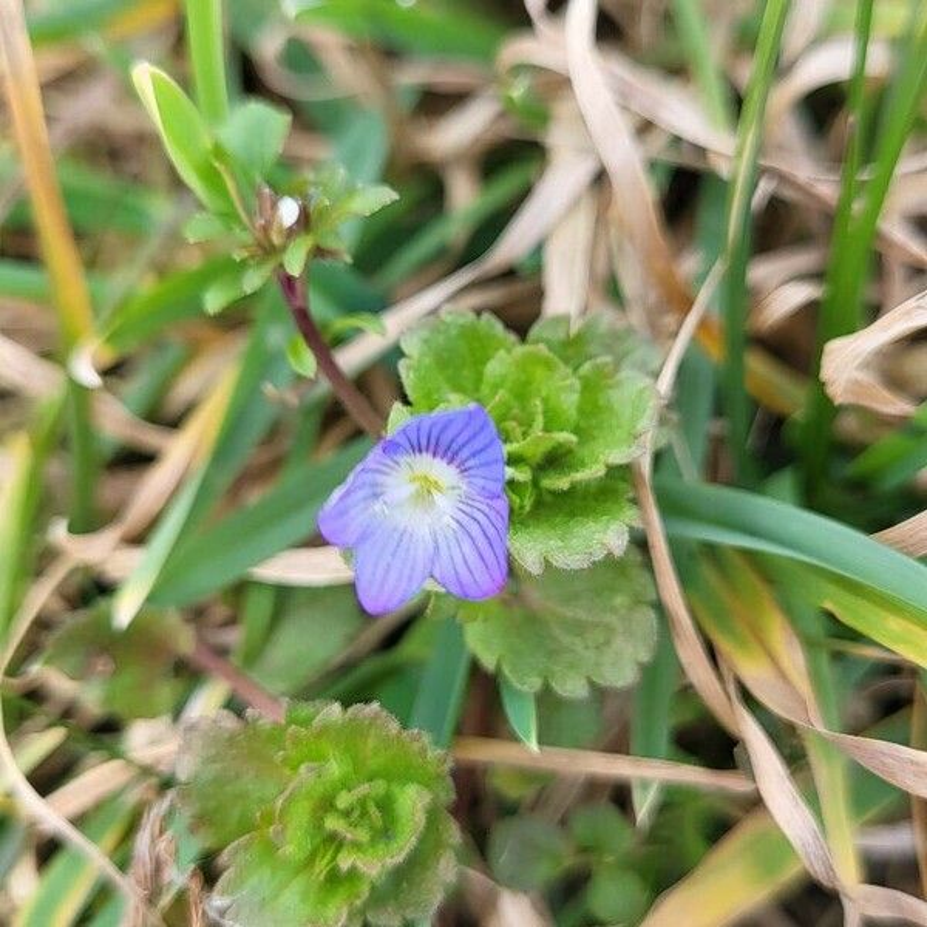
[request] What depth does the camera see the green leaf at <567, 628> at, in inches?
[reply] 4.4 inches
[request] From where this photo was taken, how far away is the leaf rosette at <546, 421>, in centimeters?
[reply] 10.9 centimeters
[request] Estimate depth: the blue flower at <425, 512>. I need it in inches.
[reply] 4.3 inches
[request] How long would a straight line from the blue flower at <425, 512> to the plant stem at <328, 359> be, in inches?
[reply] 0.4 inches
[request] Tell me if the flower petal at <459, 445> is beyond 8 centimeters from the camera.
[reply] yes
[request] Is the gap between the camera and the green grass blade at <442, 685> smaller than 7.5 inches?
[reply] yes
